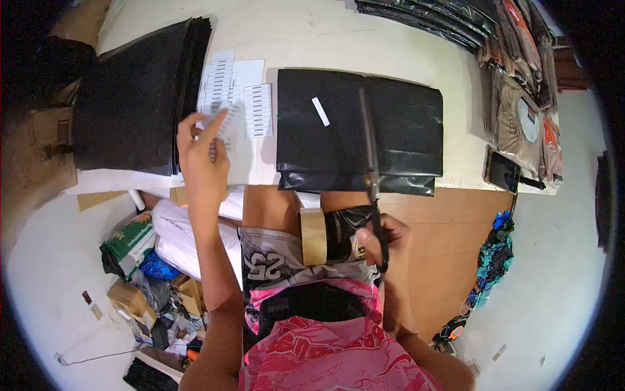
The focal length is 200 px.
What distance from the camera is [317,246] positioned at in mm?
392

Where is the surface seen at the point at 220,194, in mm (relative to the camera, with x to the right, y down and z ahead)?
(-116, -11, 259)

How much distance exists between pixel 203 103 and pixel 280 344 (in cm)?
39.9

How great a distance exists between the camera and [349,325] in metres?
0.294

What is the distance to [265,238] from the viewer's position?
0.401 metres

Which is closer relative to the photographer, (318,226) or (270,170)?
(270,170)

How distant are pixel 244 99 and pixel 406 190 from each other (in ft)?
1.000

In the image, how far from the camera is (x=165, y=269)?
3.820ft

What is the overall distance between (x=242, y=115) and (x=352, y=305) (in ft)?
1.466

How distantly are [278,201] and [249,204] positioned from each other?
0.061 meters

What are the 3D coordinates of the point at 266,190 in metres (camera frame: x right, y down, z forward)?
(-0.079, -0.024, 0.400)

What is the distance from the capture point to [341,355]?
21.0cm

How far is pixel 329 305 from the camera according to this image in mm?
404

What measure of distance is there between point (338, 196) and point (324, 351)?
315 millimetres

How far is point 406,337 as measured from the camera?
308 millimetres

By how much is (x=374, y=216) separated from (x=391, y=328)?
0.259 meters

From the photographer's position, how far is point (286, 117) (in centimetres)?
27.4

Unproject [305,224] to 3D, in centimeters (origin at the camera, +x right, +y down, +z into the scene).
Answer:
(0.1, 4.3, 39.9)

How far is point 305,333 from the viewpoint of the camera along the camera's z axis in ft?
0.888
